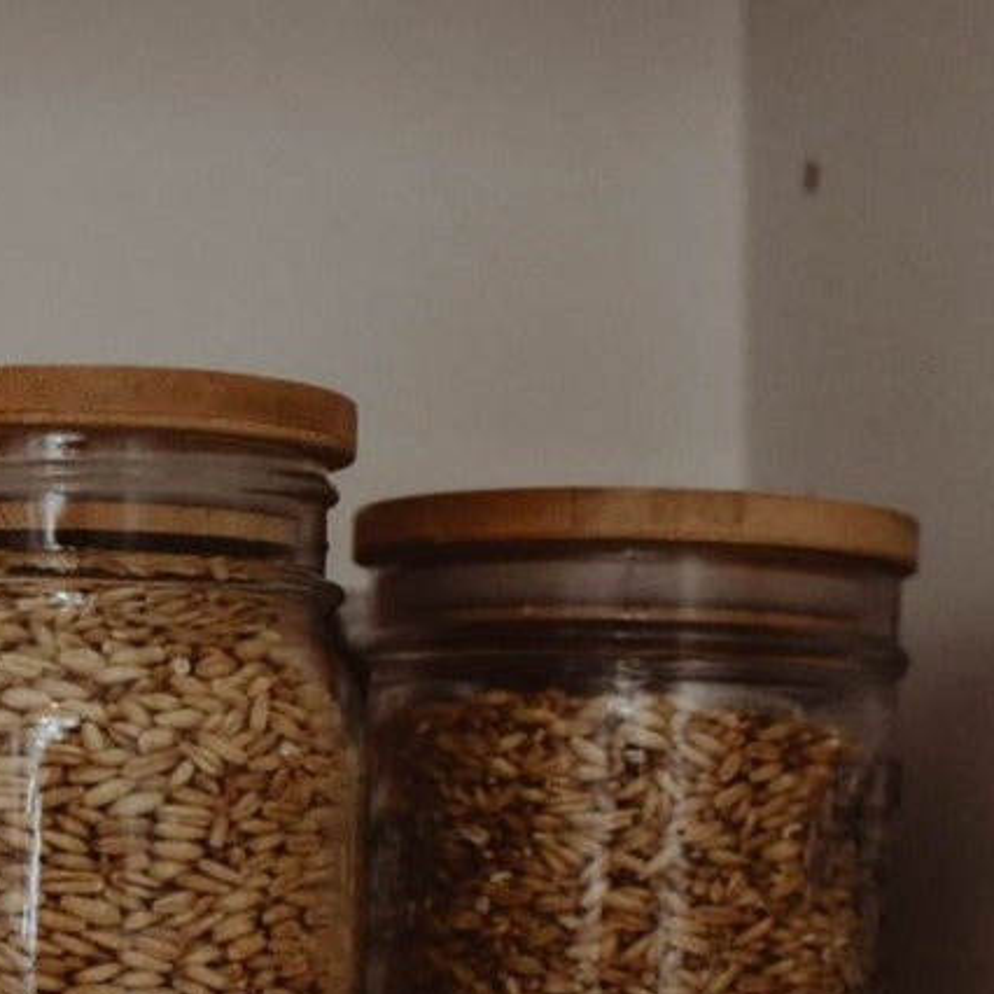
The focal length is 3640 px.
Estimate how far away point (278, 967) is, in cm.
56.7
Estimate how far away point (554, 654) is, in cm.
63.0
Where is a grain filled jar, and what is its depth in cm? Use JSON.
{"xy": [87, 834], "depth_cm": 55.5}
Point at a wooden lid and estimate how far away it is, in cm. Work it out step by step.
Location: (633, 521)
Opposite edges: (358, 521), (918, 526)
Size in the image = sqrt((918 - 358)^2 + (526 - 521)^2) = 560 px
True size ≈ 9.6 cm
Distance = focal length * true size / size in the image = 3640 * 9.6 / 560 = 62.4 cm
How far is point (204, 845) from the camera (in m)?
0.558
